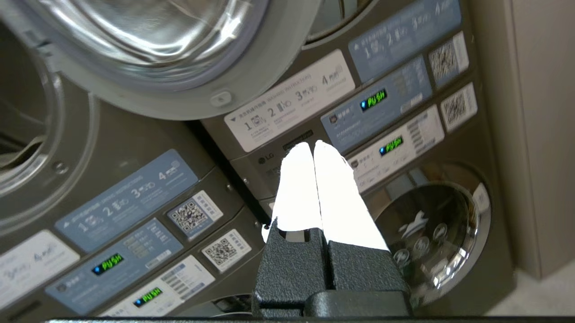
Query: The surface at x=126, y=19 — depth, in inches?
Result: approx. 16.3 inches
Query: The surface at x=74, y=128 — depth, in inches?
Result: approx. 22.4 inches
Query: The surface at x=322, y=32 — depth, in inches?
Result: approx. 23.1 inches
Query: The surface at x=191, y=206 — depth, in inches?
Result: approx. 26.6 inches
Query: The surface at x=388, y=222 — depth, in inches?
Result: approx. 33.3 inches
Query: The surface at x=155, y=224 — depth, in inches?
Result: approx. 25.8 inches
